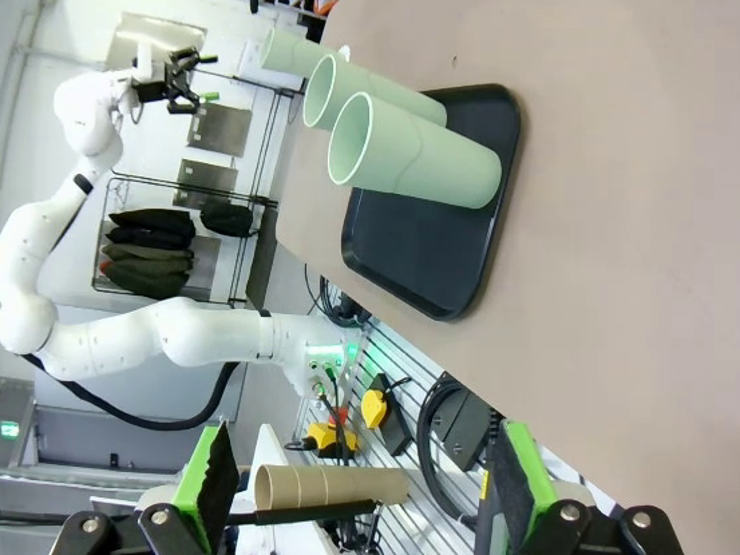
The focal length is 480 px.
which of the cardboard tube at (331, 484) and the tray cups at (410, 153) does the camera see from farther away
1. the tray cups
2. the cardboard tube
2

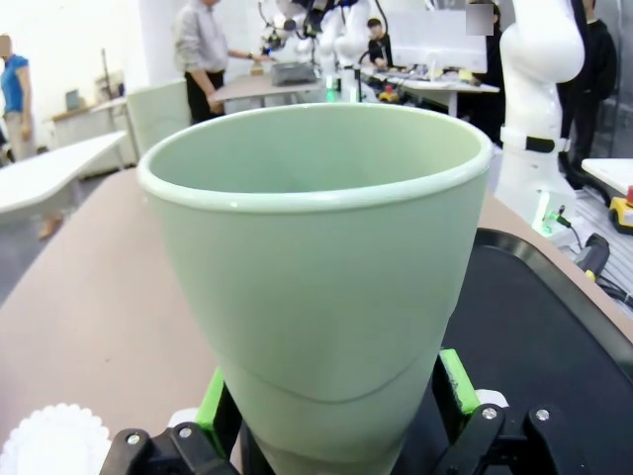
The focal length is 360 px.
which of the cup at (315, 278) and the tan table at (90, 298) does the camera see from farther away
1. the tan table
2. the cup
1

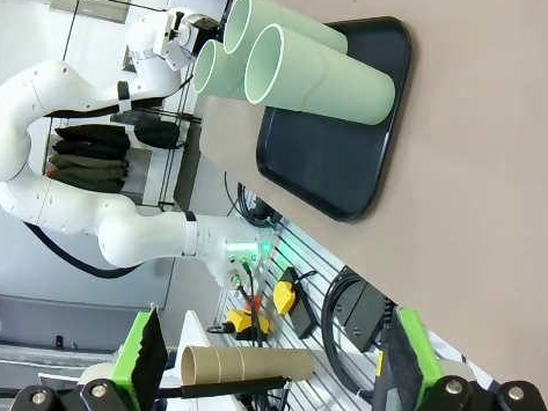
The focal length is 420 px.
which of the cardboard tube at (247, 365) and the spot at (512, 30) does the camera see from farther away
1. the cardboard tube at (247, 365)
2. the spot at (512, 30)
1

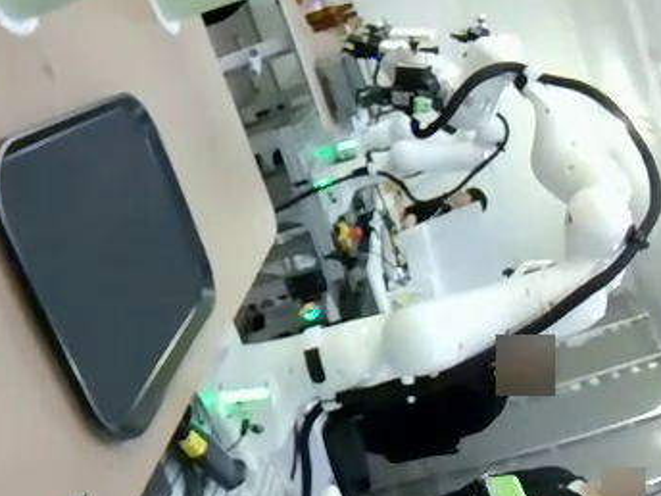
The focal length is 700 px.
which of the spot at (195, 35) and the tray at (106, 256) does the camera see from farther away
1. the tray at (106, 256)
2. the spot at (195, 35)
2

